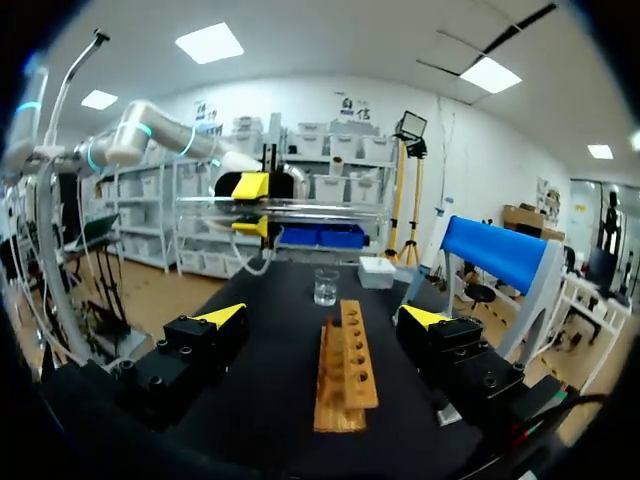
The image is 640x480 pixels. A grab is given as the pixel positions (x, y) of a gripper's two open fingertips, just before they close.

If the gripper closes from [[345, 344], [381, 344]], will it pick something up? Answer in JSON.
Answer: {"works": false, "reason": "finger_hits_object"}

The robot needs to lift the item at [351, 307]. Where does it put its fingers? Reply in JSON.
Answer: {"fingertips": [[334, 352], [369, 353]]}

